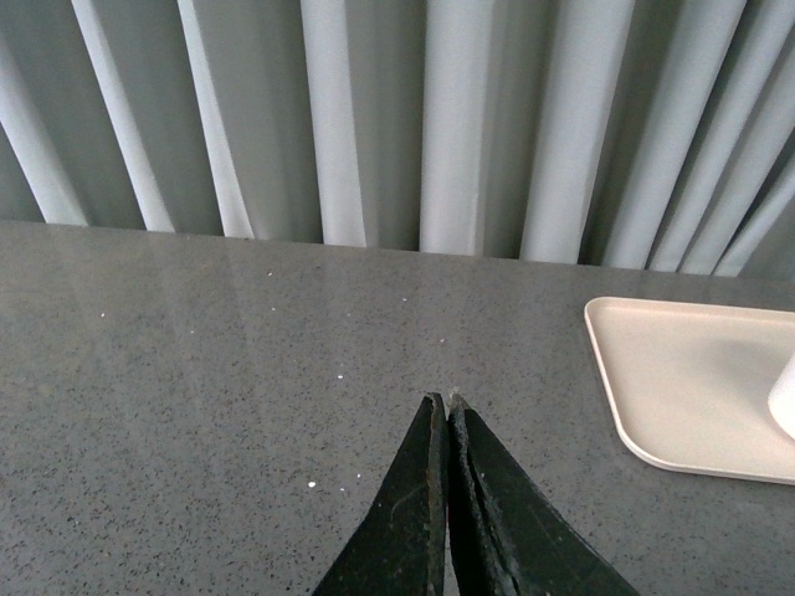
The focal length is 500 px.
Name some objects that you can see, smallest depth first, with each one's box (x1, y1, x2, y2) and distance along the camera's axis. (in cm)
- white cup: [768, 355, 795, 440]; 38.8 cm
- beige tray: [585, 297, 795, 484]; 43.3 cm

